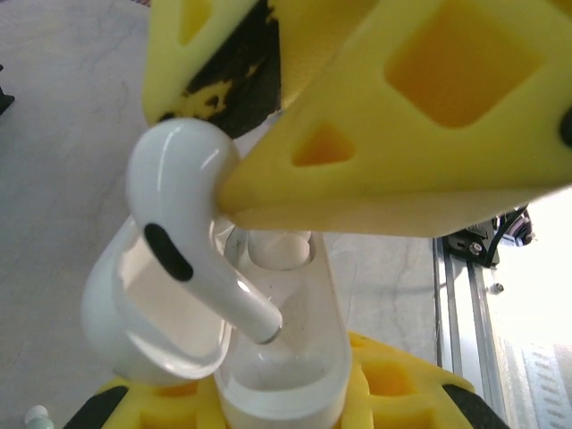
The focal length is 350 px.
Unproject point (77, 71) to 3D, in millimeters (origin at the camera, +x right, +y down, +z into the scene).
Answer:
(-280, -199, 477)

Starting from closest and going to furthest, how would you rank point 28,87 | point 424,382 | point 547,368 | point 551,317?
point 424,382, point 547,368, point 551,317, point 28,87

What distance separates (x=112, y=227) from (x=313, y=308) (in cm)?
32.2

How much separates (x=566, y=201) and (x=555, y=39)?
0.704m

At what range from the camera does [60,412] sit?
23.7 cm

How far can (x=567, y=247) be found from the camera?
49.3 centimetres

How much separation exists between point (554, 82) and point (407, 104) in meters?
0.012

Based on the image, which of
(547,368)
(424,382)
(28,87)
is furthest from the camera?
(28,87)

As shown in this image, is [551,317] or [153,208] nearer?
[153,208]

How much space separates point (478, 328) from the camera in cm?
36.6

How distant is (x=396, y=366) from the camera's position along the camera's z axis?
6.7 centimetres

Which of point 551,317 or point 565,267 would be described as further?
point 565,267

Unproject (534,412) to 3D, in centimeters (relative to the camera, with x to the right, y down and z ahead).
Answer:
(23.4, 18.2, 32.1)

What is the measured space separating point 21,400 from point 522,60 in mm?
318

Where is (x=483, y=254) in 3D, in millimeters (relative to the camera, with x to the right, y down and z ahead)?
(248, 47, 426)

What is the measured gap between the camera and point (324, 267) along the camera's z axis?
0.071 meters

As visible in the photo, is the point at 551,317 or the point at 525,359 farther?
the point at 551,317

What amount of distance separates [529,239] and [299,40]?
0.554m

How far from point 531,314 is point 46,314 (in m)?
0.489

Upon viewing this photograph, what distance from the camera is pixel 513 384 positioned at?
1.095 ft

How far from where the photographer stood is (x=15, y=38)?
48.8 cm

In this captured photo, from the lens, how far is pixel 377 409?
5.5 centimetres

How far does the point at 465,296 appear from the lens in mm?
390
